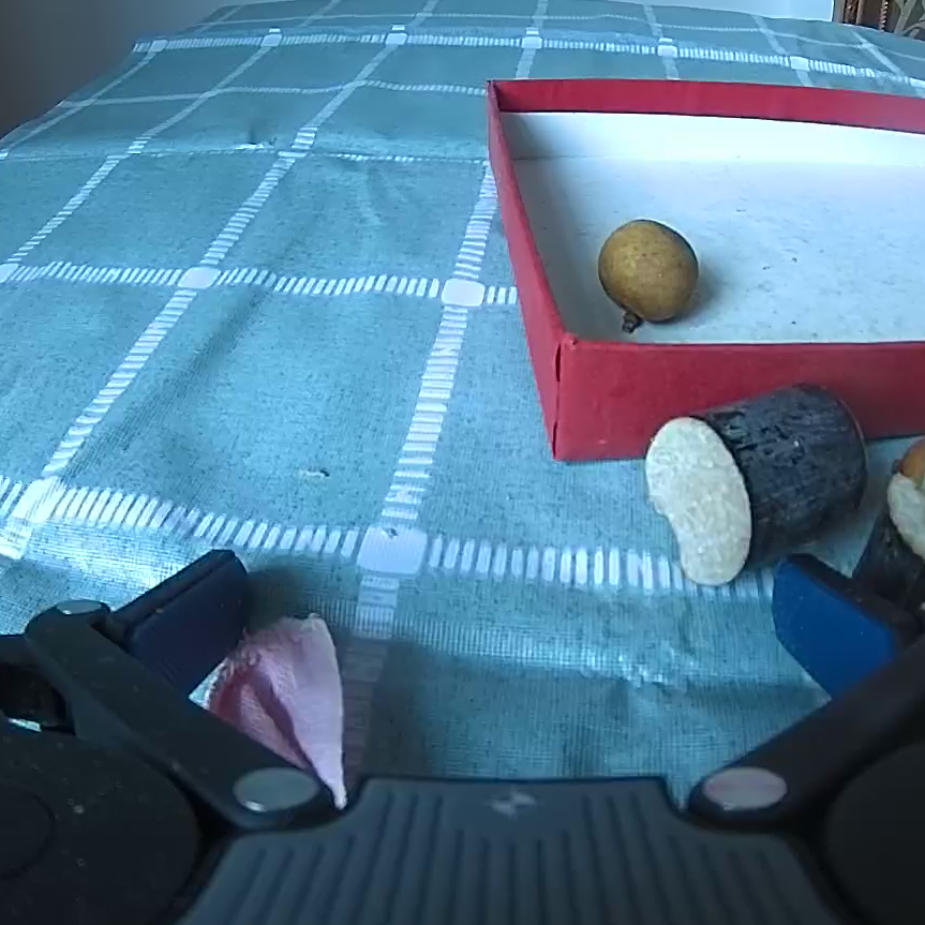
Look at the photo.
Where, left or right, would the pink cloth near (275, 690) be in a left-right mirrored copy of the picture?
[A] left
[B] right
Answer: [B] right
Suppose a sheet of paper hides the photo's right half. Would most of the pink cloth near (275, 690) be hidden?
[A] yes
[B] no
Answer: [B] no
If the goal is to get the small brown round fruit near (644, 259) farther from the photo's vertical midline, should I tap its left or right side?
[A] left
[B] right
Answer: [A] left
